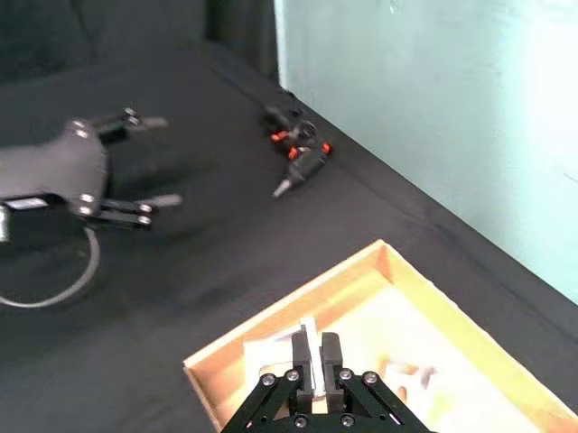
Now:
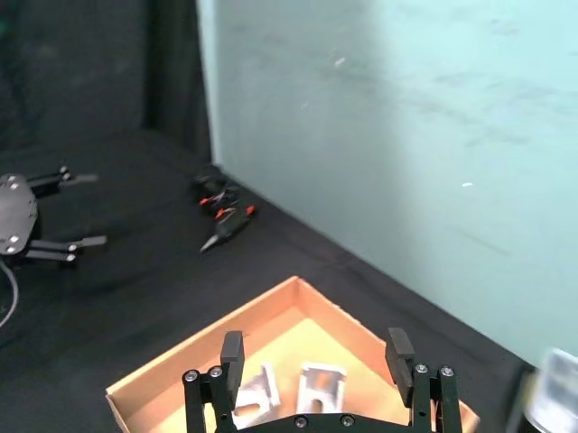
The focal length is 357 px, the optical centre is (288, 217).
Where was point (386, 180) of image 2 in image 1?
[488, 109]
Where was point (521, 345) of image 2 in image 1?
out of view
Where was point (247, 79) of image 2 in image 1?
out of view
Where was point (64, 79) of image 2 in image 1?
out of view
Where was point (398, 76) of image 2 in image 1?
out of view
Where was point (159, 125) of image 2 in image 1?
[221, 34]
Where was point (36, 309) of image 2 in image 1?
[111, 257]
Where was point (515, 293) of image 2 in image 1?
out of view
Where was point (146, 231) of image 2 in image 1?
[214, 170]
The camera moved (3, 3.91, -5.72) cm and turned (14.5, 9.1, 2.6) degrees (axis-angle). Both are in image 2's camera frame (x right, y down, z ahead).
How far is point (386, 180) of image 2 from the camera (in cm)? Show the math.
In image 1: (488, 109)
Lens distortion: small
With the camera's turn undone = (488, 109) rotated by (-14.5, -9.1, -2.6) degrees = (410, 200)
Parallax in x = 410 − 386 = 24 px
Pixels from centre = 410 − 288 = 122 px
Depth = (focal length × move right − pixels from centre × move ahead) / parallax = (357 × 3 − 122 × (-5.72)) / 24 = (1071 − (-697.84)) / 24 = 1768.84 / 24 = 73.7 cm
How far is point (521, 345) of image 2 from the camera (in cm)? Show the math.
In image 1: out of view, so can't triangulate
Estimated depth ≈ 64.4 cm
